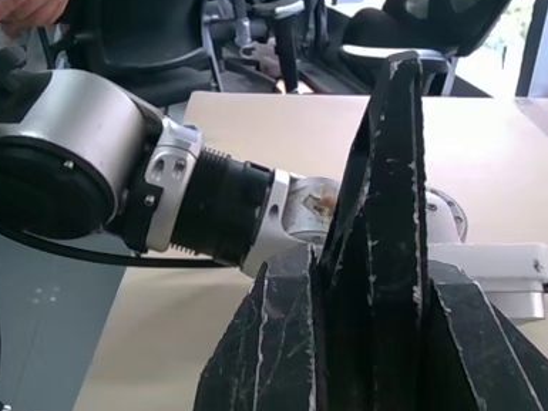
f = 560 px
What's the z-distance of point 161,269 from the camera, in centimetres? No need to be exact.
Answer:
about 38cm
Estimate the camera's range to point 325,188. [centimetres] No need to be exact.
Answer:
about 28cm
Can you tell how far point 367,157 is from the camera, in centimetres? No need to be exact.
Answer:
about 8cm
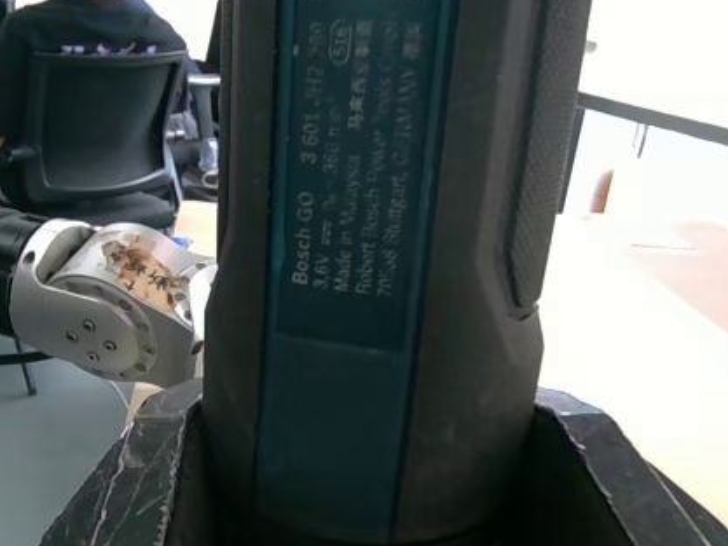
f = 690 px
What's the z-distance of point 564,60 from the camera, in centimetres? No need to be exact.
Answer:
about 6cm
Estimate the camera's range to point 414,42. [centimetres] No need to be exact.
Answer:
about 6cm
Can you tell how far point 264,61 is from the camera, in centimetres? No need to be exact.
Answer:
about 6cm
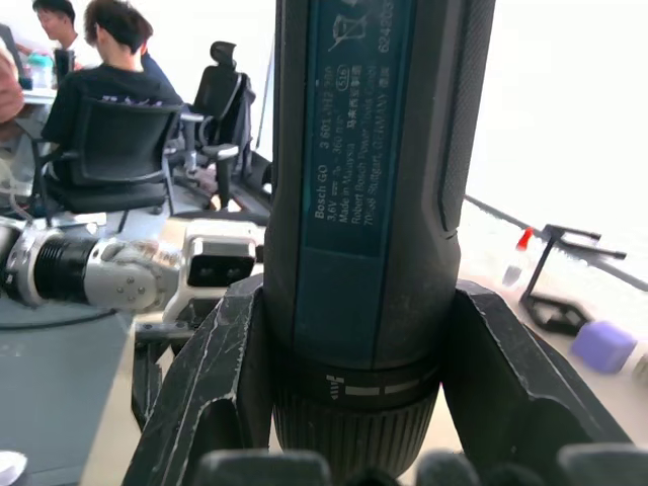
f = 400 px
What's the z-distance of point 415,154 from the camera, in centimetres? No need to be exact.
Answer:
about 6cm
Estimate the camera's range to point 424,149. [centimetres] No need to be exact.
Answer:
about 6cm
Can you tell how far point 352,308 is from the camera, in centimetres? No need to be exact.
Answer:
about 7cm
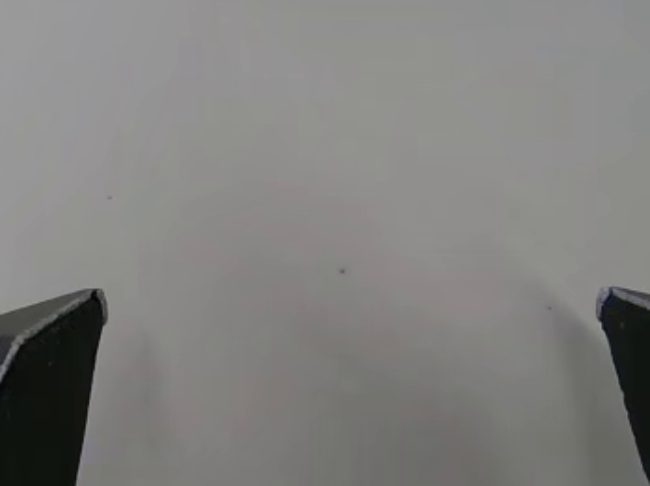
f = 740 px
What's the z-distance of point 421,280 from the camera, in centimetres? No need to be exact.
Answer:
about 13cm
Estimate the camera's range to point 524,403. [centimetres] No need to be exact.
Answer:
about 12cm
Can you tell how far point 528,457 is from the camera, in centimetres? No need to be exact.
Answer:
about 11cm
